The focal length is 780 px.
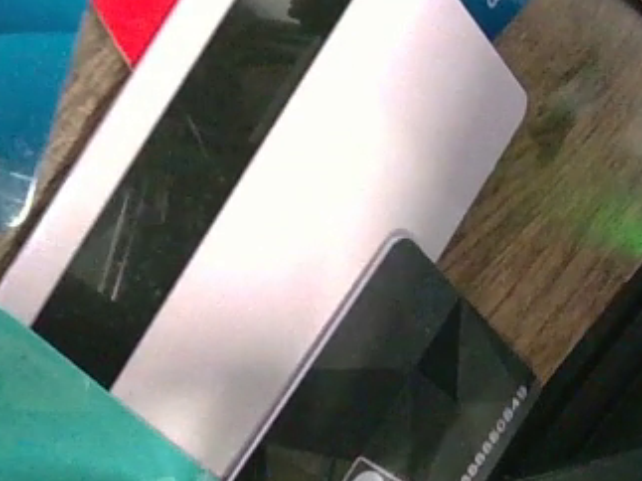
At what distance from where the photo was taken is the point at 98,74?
0.245ft

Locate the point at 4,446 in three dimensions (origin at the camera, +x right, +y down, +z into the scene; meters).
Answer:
(-0.033, 0.021, 0.077)

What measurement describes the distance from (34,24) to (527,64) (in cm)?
7.3

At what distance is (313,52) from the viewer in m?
0.089

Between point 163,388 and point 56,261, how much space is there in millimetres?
21

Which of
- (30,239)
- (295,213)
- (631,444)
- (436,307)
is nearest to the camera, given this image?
(30,239)

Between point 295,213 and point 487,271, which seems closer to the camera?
point 295,213

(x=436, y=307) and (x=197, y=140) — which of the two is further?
(x=436, y=307)

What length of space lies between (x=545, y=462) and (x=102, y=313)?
0.139 m

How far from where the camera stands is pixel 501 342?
0.131m

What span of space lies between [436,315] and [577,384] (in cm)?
8.8

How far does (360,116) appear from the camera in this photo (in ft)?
0.315

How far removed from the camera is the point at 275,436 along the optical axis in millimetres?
103

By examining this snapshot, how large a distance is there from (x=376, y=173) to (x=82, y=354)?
43mm

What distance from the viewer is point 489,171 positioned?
116 mm

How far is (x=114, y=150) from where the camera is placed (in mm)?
76

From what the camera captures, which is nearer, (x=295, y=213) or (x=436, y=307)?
(x=295, y=213)

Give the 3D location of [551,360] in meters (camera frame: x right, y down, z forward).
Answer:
(0.042, 0.022, 0.144)

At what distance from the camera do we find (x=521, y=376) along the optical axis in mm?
138

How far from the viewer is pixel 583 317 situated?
147 mm

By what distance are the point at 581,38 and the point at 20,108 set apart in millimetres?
87

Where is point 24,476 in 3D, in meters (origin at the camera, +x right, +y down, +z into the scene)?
(-0.032, 0.025, 0.079)

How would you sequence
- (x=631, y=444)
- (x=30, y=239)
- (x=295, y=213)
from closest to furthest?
1. (x=30, y=239)
2. (x=295, y=213)
3. (x=631, y=444)
